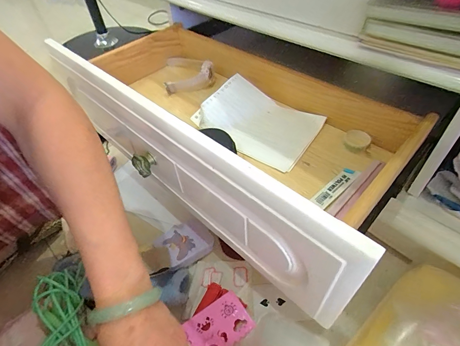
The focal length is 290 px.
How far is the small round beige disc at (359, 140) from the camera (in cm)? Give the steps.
Endpoints: (344, 139), (371, 139)
Physical size ≈ 4.0 cm
Size in pixels = 371 - 344 = 27 px
Distance = focal length * physical size / size in pixels = 290 * 4.0 / 27 = 43.0 cm
